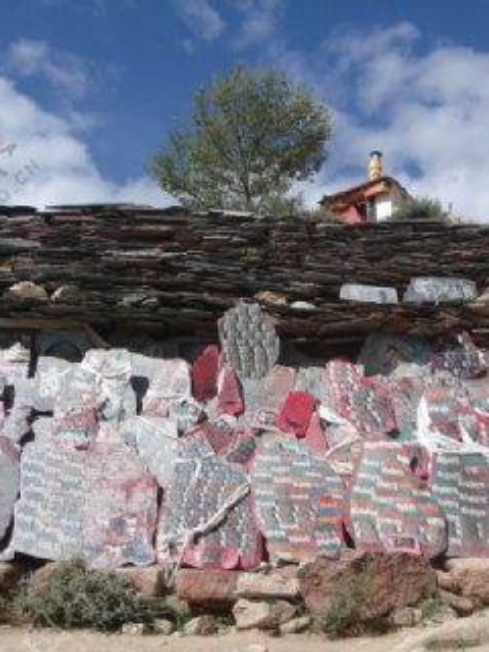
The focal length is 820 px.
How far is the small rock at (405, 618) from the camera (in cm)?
449.6
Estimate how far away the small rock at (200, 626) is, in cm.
442.6
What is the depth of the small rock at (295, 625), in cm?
443.0
